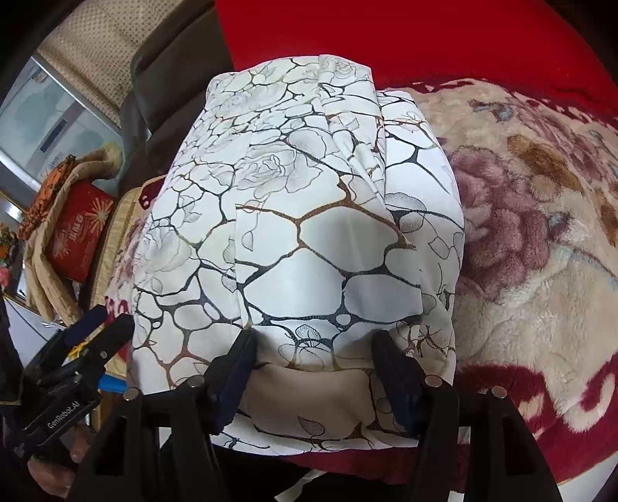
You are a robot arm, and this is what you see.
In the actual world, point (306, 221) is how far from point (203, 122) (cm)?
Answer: Roughly 19.7cm
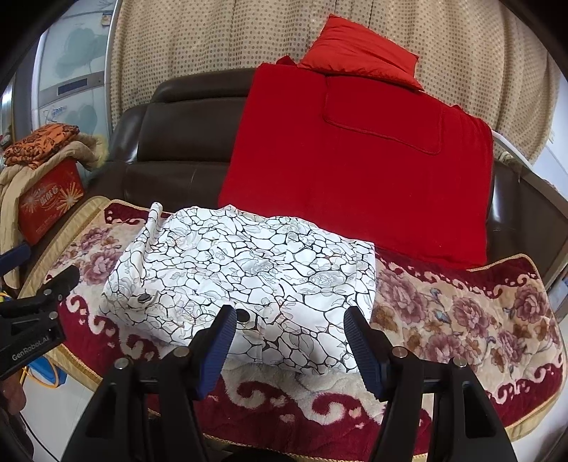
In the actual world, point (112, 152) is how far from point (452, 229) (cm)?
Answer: Roughly 136.9cm
